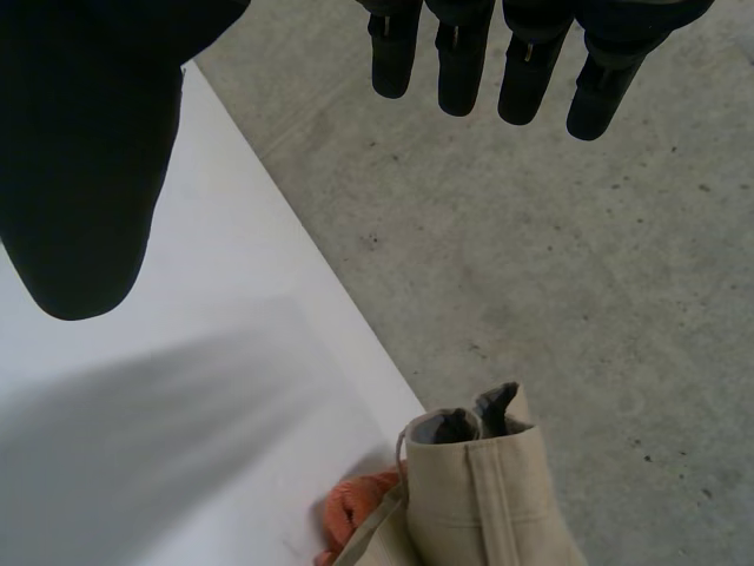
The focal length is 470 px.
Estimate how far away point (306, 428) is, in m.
0.369
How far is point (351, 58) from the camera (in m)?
0.659
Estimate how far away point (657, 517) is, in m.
0.578
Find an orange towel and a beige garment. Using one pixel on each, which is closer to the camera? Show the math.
Orange towel: pixel (355, 498), depth ≈ 28.6 cm
Beige garment: pixel (483, 506), depth ≈ 20.9 cm
Compare the depths: 20.9 < 28.6
Answer: beige garment
